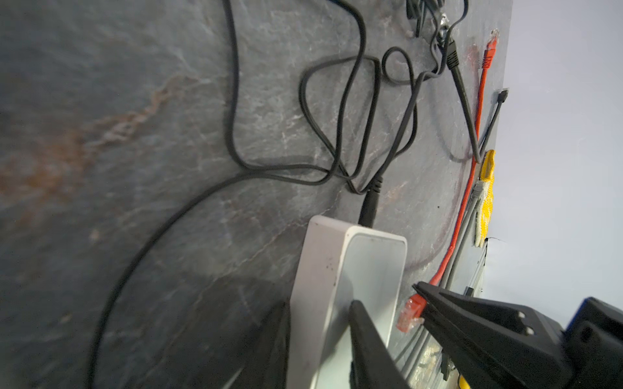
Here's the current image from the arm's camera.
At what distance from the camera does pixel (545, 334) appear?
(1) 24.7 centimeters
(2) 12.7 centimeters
(2)
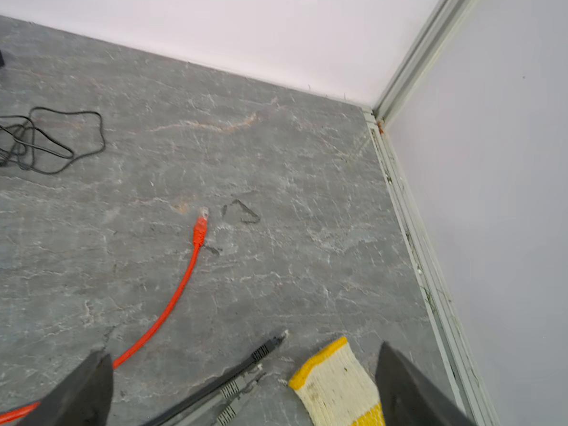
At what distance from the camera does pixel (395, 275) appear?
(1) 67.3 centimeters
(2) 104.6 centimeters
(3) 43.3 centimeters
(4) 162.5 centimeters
(3)
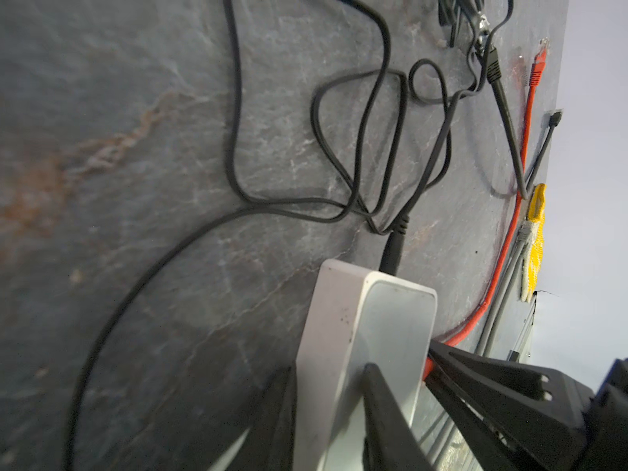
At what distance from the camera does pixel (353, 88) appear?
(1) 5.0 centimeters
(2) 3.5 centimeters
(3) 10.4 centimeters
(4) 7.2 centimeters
(3)
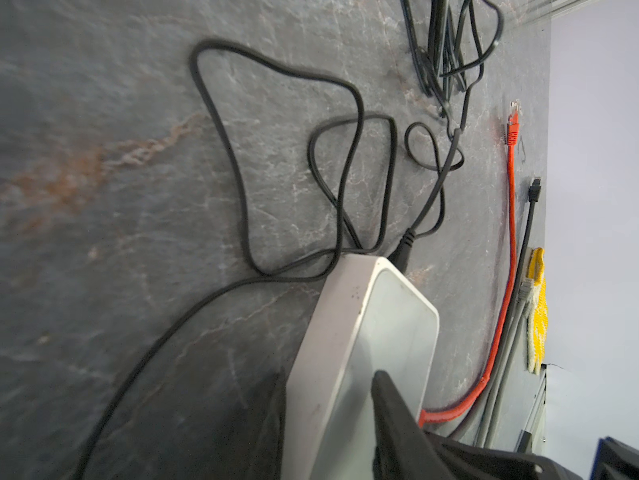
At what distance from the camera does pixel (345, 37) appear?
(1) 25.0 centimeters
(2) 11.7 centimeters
(2)
